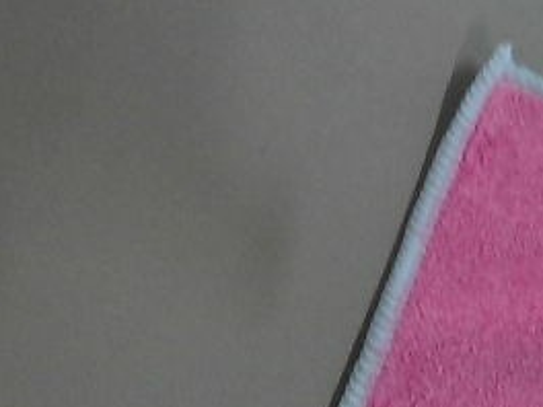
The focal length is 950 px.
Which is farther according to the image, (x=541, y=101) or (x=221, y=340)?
(x=541, y=101)

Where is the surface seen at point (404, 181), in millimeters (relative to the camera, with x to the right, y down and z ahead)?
(32, -5, 231)

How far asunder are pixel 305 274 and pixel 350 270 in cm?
1.1

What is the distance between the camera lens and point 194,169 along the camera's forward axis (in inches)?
8.37

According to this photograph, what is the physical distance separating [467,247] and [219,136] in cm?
7.0

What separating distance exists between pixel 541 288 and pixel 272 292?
74 millimetres

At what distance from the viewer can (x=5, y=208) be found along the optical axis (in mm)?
199

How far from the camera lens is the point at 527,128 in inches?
9.49

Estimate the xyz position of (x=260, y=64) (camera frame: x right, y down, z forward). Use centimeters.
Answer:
(-0.2, -3.1, 21.7)

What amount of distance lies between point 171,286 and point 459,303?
72 mm

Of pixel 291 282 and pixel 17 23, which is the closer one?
pixel 17 23

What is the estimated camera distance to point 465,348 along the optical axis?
0.233 meters

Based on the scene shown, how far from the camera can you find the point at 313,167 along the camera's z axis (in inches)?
8.76

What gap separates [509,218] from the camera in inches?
9.46

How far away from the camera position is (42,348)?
0.667 ft

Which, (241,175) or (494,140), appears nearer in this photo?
(241,175)

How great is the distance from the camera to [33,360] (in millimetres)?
203

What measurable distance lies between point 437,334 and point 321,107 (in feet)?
0.203

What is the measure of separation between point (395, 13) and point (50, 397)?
0.116 meters

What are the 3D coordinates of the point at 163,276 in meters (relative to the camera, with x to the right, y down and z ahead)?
(-0.023, 0.016, 0.211)

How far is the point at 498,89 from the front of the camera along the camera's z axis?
0.774 feet
